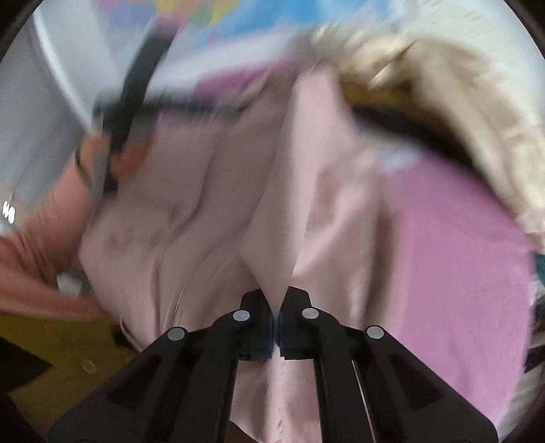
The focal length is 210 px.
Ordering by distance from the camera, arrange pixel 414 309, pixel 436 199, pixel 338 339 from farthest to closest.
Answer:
pixel 436 199 → pixel 414 309 → pixel 338 339

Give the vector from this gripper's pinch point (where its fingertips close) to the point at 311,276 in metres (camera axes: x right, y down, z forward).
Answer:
(0.028, 0.008, 0.030)

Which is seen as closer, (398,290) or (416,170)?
(398,290)

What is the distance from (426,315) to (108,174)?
0.36 meters

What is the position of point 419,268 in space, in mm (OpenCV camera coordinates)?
(132, 44, 153)

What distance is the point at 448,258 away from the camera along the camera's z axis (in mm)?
150

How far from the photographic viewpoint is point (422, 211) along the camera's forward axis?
0.18m

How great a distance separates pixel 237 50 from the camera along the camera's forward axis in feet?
1.26

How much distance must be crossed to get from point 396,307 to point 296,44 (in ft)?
1.59

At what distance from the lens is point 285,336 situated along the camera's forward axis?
0.228 ft

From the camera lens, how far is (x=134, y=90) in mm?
136

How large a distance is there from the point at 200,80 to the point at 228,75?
115mm

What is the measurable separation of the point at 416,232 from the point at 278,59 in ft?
1.46

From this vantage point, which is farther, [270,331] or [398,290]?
[398,290]

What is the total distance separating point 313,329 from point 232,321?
0.03 metres

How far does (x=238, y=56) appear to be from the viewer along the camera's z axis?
1.305 feet

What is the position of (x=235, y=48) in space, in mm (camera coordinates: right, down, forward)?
(-95, -421, 381)

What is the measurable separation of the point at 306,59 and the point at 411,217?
38.5cm

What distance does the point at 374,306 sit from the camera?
0.15 metres

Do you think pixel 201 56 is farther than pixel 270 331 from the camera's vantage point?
Yes

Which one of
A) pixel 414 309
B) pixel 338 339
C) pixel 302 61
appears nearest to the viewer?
pixel 338 339

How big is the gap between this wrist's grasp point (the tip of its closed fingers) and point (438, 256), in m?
0.16

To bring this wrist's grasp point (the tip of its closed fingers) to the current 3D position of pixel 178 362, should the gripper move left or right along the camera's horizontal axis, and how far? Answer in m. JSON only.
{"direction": "left", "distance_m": 0.033}

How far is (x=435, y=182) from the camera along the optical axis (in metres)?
0.19

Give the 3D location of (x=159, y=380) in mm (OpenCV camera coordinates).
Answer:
(-34, 47, 41)

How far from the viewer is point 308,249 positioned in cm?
16.6

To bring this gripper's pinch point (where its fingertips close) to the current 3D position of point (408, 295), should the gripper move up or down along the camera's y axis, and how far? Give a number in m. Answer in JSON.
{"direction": "down", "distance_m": 0.029}
